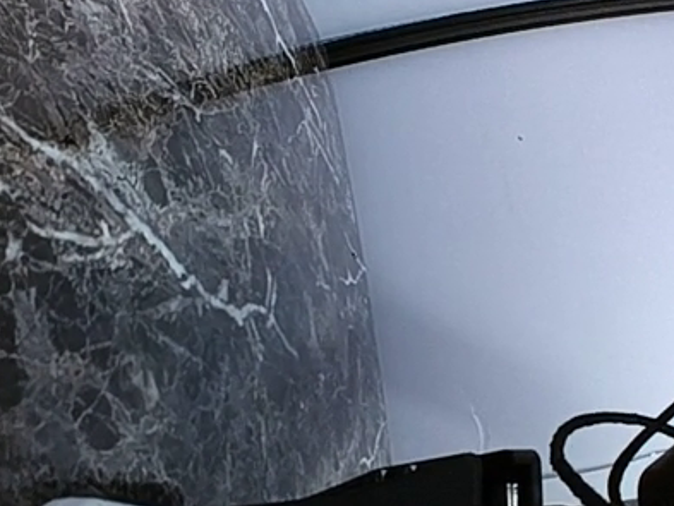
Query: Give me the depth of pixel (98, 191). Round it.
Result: Approx. 6 in.
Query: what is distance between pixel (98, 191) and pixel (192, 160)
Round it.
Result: Approx. 3 in.
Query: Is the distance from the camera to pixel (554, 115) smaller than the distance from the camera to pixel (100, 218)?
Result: Nope.
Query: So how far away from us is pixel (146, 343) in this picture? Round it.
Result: Approx. 6 in.
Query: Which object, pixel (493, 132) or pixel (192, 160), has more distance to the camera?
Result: Pixel (493, 132).
